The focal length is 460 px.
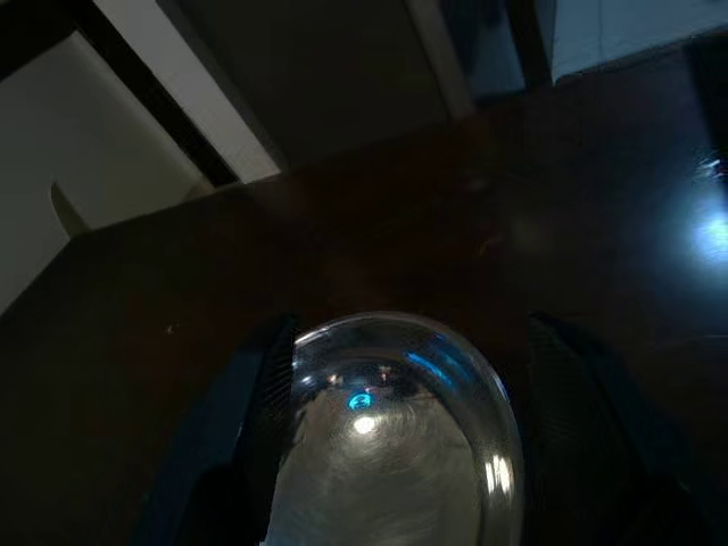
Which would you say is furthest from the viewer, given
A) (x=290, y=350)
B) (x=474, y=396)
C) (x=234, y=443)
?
(x=474, y=396)

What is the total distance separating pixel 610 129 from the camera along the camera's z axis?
0.310 metres

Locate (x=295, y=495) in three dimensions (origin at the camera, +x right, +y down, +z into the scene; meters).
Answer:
(-0.033, 0.111, 0.223)

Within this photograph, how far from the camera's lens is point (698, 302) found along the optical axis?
211 millimetres

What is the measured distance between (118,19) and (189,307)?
0.690 m

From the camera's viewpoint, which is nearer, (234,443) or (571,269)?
(234,443)

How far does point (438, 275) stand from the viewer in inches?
11.88

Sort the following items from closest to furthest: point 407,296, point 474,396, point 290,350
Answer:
point 290,350 → point 474,396 → point 407,296

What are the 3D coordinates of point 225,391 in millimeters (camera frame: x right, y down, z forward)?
(-21, 19, 71)

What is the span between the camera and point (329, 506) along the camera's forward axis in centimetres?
21.4

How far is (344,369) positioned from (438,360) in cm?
5.6

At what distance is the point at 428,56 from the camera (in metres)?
0.845

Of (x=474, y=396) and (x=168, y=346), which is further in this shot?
(x=168, y=346)

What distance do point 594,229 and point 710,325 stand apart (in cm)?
8.1

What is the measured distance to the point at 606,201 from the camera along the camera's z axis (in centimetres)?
27.4

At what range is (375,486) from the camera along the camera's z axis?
0.690 feet

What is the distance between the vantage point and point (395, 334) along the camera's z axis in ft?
0.789

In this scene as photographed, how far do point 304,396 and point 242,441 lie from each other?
0.643 feet

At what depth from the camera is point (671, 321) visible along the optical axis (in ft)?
0.697

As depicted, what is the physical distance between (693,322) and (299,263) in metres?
0.276

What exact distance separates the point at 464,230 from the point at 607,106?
5.40 inches

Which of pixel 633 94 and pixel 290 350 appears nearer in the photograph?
pixel 290 350

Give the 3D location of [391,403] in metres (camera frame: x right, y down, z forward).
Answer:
(0.014, 0.069, 0.232)
